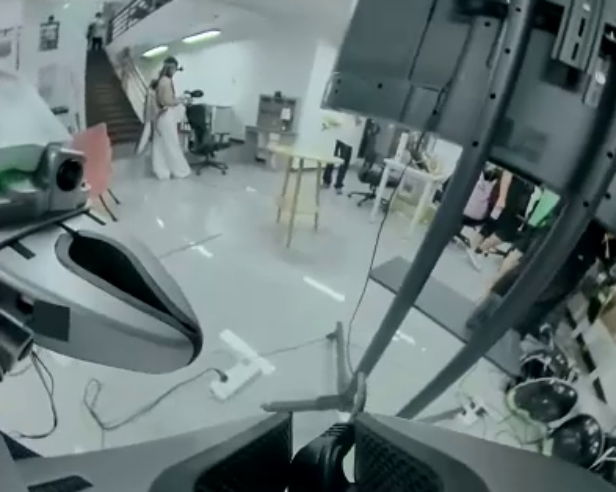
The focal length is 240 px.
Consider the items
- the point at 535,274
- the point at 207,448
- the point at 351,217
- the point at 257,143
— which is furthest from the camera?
the point at 257,143

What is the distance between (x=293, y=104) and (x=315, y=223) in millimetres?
2730

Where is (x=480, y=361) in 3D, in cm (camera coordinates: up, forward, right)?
(-70.3, 118.3, 111.9)

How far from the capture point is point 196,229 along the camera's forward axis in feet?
6.583

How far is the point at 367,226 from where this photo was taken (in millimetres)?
2732

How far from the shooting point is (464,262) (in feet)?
8.292

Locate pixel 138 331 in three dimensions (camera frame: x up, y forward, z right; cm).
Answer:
(-3.1, 8.1, -6.8)

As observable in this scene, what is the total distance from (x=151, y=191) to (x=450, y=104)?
10.314 ft

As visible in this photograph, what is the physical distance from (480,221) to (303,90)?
342.7 cm

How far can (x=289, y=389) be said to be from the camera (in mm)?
892

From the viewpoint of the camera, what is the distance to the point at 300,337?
1.163 m

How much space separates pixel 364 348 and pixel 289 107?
413.8cm

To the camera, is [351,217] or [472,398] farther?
[351,217]

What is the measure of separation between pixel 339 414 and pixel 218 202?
7.876 ft

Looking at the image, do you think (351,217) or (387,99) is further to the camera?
(351,217)

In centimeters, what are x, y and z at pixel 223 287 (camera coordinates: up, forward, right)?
(-24.2, 140.9, -52.1)

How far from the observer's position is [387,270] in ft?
2.236

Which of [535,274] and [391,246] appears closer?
[535,274]

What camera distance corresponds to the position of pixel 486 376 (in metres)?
1.073

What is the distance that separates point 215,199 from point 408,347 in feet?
8.018

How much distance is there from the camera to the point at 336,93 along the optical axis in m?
0.688

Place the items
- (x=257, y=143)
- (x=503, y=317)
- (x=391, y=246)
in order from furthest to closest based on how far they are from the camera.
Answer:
(x=257, y=143) > (x=391, y=246) > (x=503, y=317)

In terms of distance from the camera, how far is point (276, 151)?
1716 millimetres
